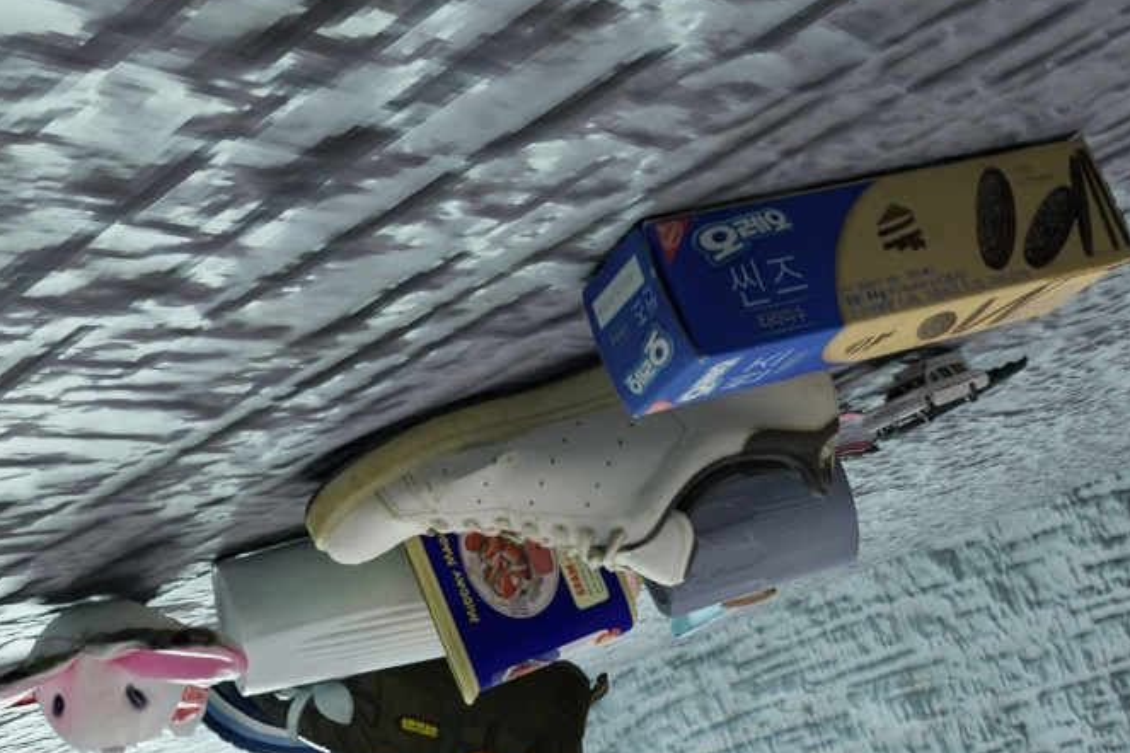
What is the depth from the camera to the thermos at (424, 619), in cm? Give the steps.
Opposite edges: (216, 616), (637, 616)
True size across the view ≈ 22.8 cm
Apparent size = 637 − 216 = 421 px
Focal length ≈ 1560 px
Depth = focal length × true size ÷ apparent size = 1560 × 22.8 ÷ 421 = 84.5 cm
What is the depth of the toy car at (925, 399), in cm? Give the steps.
Opposite edges: (861, 429), (987, 370)
True size across the view ≈ 8.3 cm
Apparent size = √((987 − 861)² + (429 − 370)²) = 139 px
Depth = focal length × true size ÷ apparent size = 1560 × 8.3 ÷ 139 = 93.2 cm
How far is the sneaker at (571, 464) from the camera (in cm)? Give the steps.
Opposite edges: (326, 484), (827, 490)
True size across the view ≈ 22.3 cm
Apparent size = √((827 − 326)² + (490 − 484)²) = 501 px
Depth = focal length × true size ÷ apparent size = 1560 × 22.3 ÷ 501 = 69.4 cm
